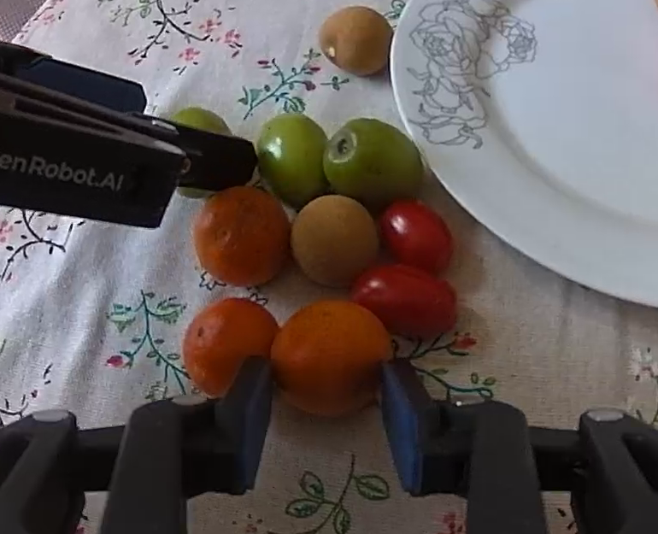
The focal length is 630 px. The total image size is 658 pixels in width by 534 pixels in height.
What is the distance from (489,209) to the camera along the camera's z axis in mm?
191

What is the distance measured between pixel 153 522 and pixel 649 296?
154 mm

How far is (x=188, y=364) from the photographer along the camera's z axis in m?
0.166

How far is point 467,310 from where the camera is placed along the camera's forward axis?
19.1 cm

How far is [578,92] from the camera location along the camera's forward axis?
223mm

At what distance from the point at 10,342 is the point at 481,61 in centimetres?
21.0

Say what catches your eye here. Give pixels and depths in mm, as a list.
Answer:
- orange (330, 353): 147 mm

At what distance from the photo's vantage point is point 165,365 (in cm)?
20.2

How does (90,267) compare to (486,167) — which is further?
(90,267)

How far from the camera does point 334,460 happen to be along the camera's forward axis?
0.177 metres

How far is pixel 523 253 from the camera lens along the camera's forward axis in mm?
181

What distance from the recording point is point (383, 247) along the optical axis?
0.203 metres

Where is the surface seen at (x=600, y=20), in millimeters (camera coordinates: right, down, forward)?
(117, -104, 241)

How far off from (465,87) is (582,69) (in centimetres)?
5.2

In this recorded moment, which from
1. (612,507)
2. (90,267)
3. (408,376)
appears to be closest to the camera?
(612,507)

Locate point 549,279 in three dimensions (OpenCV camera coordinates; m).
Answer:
(0.069, 0.005, 0.192)

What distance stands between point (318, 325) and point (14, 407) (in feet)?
0.414

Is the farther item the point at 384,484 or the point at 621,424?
the point at 384,484
